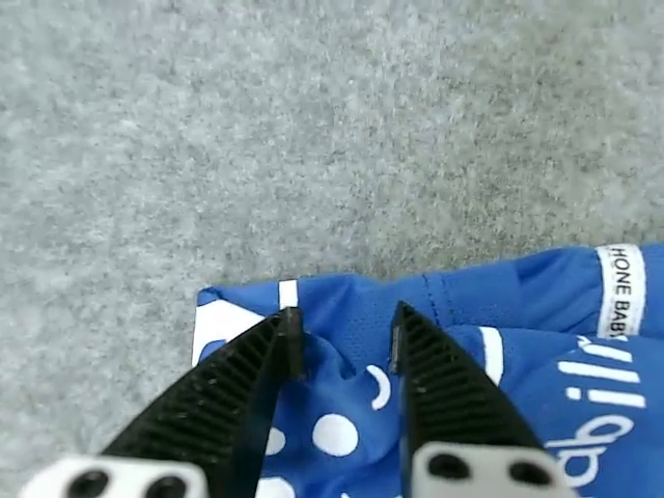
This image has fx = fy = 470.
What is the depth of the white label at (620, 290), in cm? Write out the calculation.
True span ≈ 1.1 cm
Edges: (603, 291), (646, 290)
Apparent span = √((646 − 603)² + (291 − 290)²) = 43 px
Depth = focal length × true span ÷ apparent span = 470 × 1.1 ÷ 43 = 12.0 cm
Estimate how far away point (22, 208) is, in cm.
13.3
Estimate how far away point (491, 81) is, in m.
0.145
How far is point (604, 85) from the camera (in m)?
0.147
